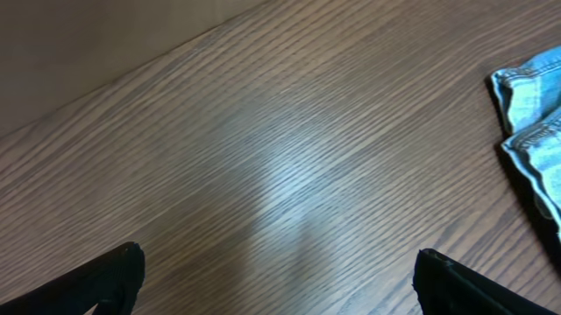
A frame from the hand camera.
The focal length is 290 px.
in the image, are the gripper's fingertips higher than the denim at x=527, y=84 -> No.
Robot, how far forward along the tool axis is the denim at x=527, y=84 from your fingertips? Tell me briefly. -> About 184 mm.
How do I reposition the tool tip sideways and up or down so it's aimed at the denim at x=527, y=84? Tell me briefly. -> Go 219 mm to the right and 21 mm up.
